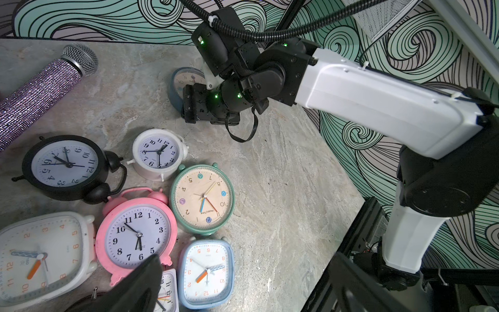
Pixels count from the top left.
(1) Which way should the camera pan to push the pink clock seen at column 137, row 230 further from the centre of the view, left or right?
Solution: right
(2) If the mint-green round clock seen at column 201, row 196 were nudged slightly to the left in the image, would the gap between it and the glitter microphone seen at column 73, row 62 in the photo shrink?
Solution: yes
(3) Imagine showing someone this image flipped left-to-right; which object would they see farther left, the mint-green round clock seen at column 201, row 196 or the glitter microphone seen at column 73, row 62?
Solution: the mint-green round clock
(4) Suppose a haze effect is added that grows stronger toward the bottom of the picture; which of the mint-green round clock seen at column 201, row 196 or the glitter microphone seen at column 73, row 62 looks hazier?
Solution: the mint-green round clock
